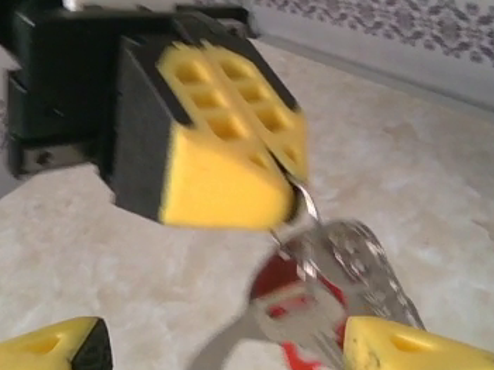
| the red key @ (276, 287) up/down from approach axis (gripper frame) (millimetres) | down: 33 |
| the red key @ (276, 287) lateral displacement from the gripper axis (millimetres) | right: 15 |
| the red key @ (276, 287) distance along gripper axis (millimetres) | 52 |
